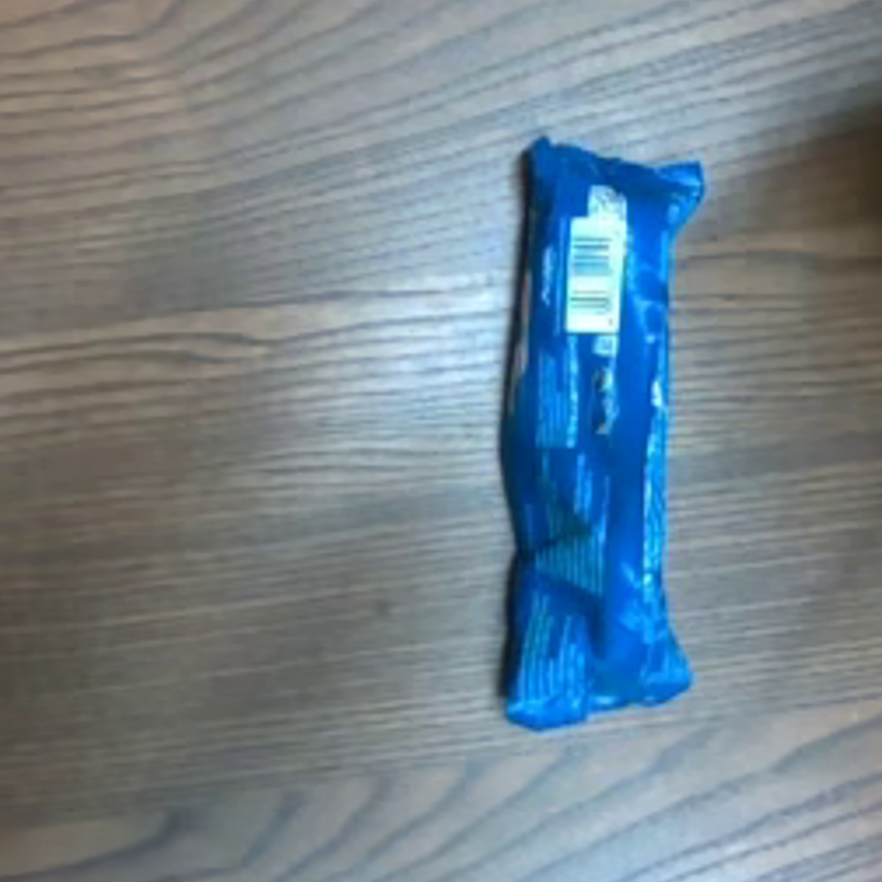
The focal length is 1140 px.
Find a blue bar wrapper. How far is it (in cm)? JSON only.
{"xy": [593, 659], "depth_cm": 36.8}
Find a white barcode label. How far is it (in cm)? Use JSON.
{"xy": [593, 232], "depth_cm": 37.0}
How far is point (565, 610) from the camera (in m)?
0.368
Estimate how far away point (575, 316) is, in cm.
36.9
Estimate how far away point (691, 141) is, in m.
0.401
